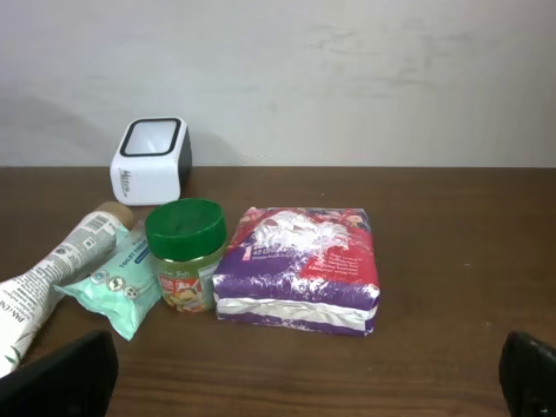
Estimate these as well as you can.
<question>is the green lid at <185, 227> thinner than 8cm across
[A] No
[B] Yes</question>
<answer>[B]</answer>
